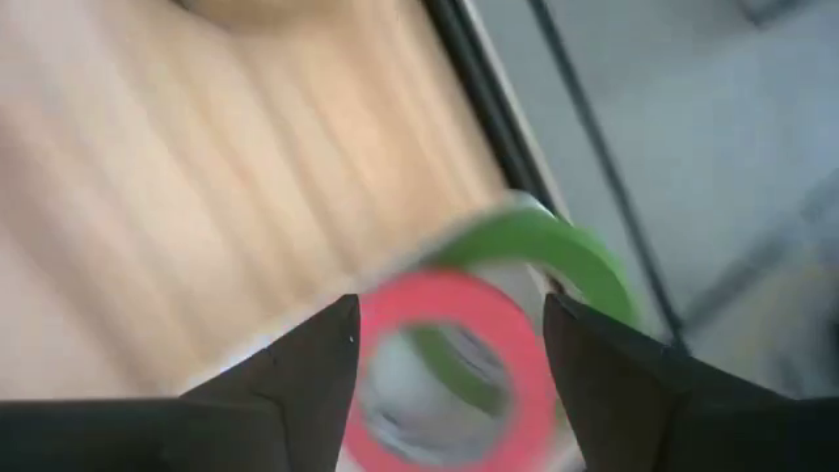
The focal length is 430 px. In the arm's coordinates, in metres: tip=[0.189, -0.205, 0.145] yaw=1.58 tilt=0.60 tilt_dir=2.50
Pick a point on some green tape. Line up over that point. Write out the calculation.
Green tape: at (552, 256)
Where the gripper would land: (331, 294)
Error right in the picture ~ 0.088 m
Error up in the picture ~ 0.020 m
Picture right, in the arm's axes = (cos(yaw), sin(yaw)) = (cos(1.58), sin(1.58)) = (-0.009, 1.000)
Picture up, in the arm's axes = (-sin(yaw), cos(yaw)) = (-1.000, -0.009)
Move = error right * picture right + error up * picture up = 0.088 * (-0.009, 1.000) + 0.020 * (-1.000, -0.009) = (-0.021, 0.088) m
New position = tip + move = (0.189, -0.205) + (-0.021, 0.088) = (0.168, -0.117) m
Length of the move = sqrt((-0.021)**2 + 0.088**2) = 0.090 m
Lined up before the move (within 0.02 m)? 0.090 >= 0.02, so no
